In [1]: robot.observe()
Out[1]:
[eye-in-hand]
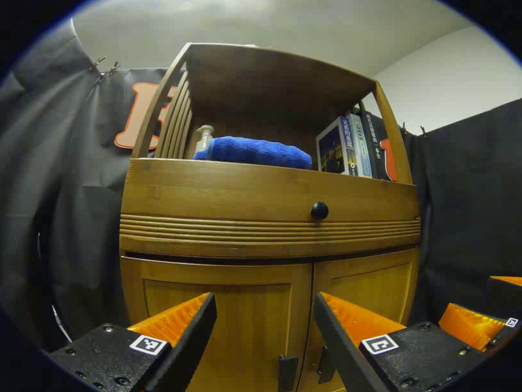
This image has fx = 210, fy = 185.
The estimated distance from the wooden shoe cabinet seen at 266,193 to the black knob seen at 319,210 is 2.9 inches.
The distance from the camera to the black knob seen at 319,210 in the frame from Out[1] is 10.2 inches.
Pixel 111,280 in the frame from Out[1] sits 17.4 inches from the camera.
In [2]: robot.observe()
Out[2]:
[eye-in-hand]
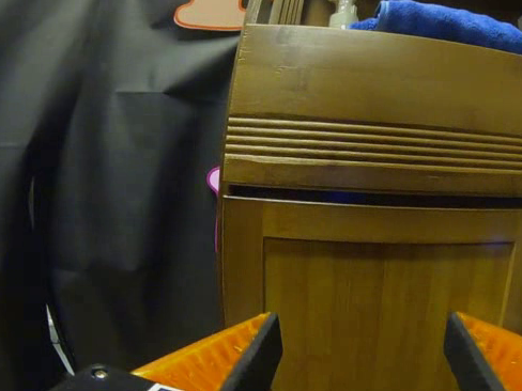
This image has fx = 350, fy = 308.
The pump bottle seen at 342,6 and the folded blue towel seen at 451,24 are 10.3 inches apart.
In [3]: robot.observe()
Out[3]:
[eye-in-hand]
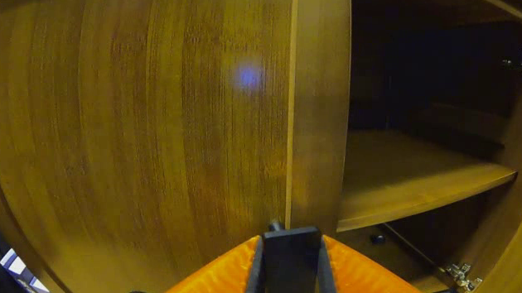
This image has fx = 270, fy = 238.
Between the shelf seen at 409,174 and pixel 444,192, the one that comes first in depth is pixel 444,192.
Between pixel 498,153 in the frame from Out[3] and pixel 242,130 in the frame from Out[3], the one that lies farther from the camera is pixel 498,153 in the frame from Out[3].
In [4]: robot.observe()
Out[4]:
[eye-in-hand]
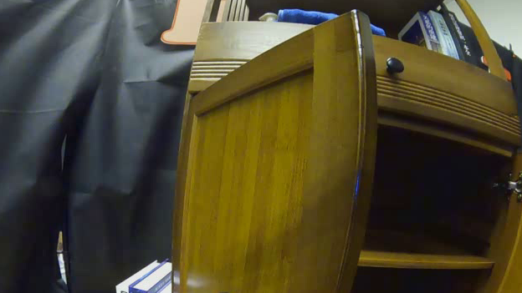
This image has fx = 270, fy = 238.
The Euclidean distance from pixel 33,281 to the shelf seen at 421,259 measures 32.3 inches.
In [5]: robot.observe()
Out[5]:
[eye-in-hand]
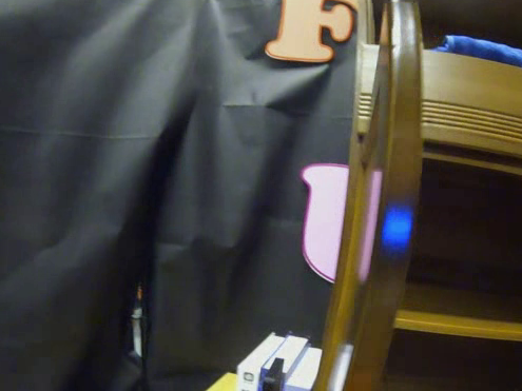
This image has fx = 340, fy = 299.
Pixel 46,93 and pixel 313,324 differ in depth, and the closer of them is pixel 46,93.
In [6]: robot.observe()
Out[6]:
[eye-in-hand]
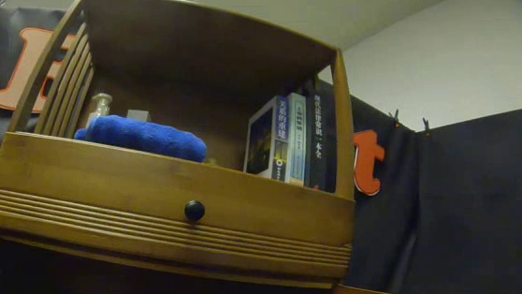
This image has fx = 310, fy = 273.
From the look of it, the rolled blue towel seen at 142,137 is 15.0 inches from the camera.
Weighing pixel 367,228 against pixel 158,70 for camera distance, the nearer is pixel 158,70.
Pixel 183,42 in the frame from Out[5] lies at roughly 26.4 inches from the camera.
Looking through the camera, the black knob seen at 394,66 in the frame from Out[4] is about 12.5 inches away.
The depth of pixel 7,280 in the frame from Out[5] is 14.9 inches.
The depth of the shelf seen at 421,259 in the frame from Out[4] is 12.8 inches.
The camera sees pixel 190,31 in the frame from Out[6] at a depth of 24.4 inches.
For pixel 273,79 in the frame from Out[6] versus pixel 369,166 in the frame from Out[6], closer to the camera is pixel 273,79 in the frame from Out[6].
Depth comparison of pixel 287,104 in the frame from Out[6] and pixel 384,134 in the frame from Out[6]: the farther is pixel 384,134 in the frame from Out[6].
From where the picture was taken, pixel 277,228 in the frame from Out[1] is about 9.9 inches away.
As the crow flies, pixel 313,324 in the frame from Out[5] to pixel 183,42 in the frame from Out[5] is 30.8 inches.
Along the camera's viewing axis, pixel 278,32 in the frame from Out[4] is 13.8 inches out.
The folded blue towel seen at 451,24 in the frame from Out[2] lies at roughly 9.2 inches from the camera.
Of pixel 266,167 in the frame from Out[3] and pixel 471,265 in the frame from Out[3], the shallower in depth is pixel 266,167 in the frame from Out[3].
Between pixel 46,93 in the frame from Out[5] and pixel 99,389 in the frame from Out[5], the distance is 25.1 inches.
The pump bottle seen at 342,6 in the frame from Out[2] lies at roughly 17.3 inches from the camera.
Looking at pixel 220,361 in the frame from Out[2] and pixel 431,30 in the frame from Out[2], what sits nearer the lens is pixel 220,361 in the frame from Out[2].
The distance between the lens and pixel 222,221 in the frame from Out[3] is 6.0 inches.
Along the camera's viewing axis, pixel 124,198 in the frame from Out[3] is 5.4 inches out.
